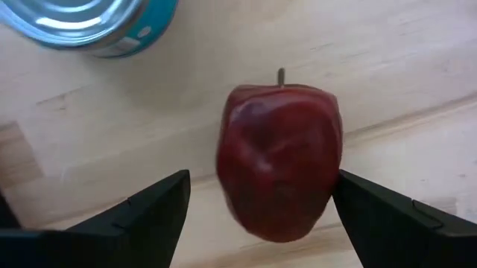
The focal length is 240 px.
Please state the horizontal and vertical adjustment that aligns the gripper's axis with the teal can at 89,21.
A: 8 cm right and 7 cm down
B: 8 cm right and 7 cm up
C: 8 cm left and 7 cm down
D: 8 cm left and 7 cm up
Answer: D
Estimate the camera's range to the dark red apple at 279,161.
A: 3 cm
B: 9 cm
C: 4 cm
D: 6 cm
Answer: B
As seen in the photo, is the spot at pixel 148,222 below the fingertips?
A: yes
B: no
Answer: A
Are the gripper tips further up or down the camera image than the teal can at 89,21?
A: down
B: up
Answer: A
